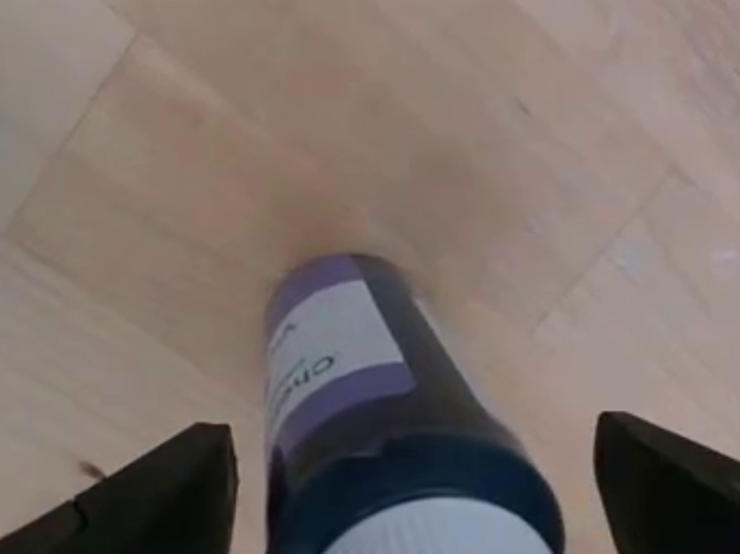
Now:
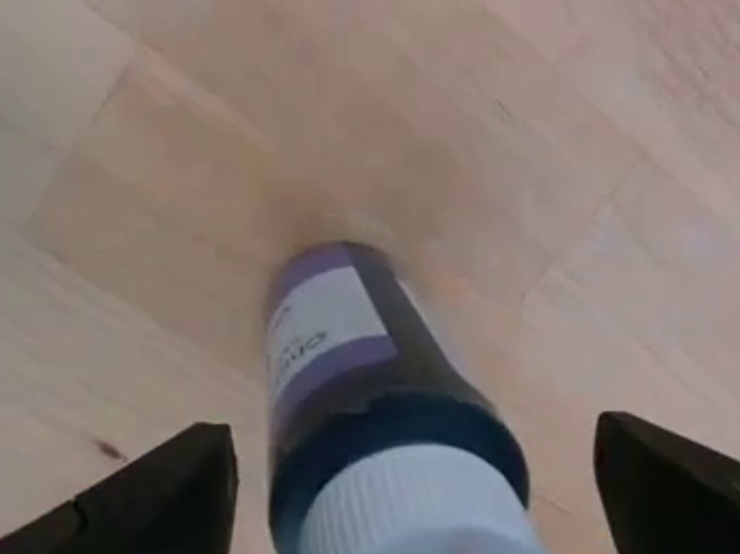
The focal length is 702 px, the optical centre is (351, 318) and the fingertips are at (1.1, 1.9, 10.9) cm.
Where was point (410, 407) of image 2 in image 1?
[429, 452]
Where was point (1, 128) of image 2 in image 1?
out of view
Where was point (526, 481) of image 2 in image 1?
[561, 532]
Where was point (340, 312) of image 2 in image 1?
[351, 334]
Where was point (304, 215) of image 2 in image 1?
[309, 222]
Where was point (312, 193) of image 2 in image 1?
[318, 198]
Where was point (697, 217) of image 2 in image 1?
[730, 235]
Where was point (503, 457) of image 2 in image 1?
[536, 509]
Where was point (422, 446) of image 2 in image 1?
[445, 499]
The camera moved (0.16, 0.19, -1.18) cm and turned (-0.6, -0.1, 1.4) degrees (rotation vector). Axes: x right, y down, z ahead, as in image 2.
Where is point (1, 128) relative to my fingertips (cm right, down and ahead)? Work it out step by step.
Same point in image 1: out of view, so can't triangulate
Depth ≈ 13.7 cm
Right of the camera = (x − centre x) × depth / focal length = (1 − 351) × 13.7 / 702 = -6.8 cm
Down from the camera = (y − centre y) × depth / focal length = (128 − 318) × 13.7 / 702 = -3.7 cm
From the fingertips = (right, down, depth) − fingertips = (-6.8, -3.7, 13.7) − (1.1, 1.9, 10.9) = (-7.9, -5.6, 2.8) cm
Would the fingertips close on that exact spot? no
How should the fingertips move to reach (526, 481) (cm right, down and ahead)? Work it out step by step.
Same point in image 1: (561, 532)
Lens distortion: small
Corrected for the turn = (561, 532) rotated by (0.6, 0.1, -1.4) degrees = (567, 519)
Shift in x = 567 − 526 = 41 px
Pixels from centre = 567 − 351 = 216 px
Depth = (focal length × move right − pixels from centre × move ahead) / shift = (702 × 0.16 − 216 × (-1.18)) / 41 = (112.32 − (-254.88)) / 41 = 367.2 / 41 = 9.0 cm
Right of the camera = (x − centre x) × depth / focal length = (526 − 351) × 9.0 / 702 = 2.2 cm
Down from the camera = (y − centre y) × depth / focal length = (481 − 318) × 9.0 / 702 = 2.1 cm
From the fingertips = (right, down, depth) − fingertips = (2.2, 2.1, 9.0) − (1.1, 1.9, 10.9) = (1.1, 0.2, -1.9) cm
Would the fingertips close on that exact spot? yes
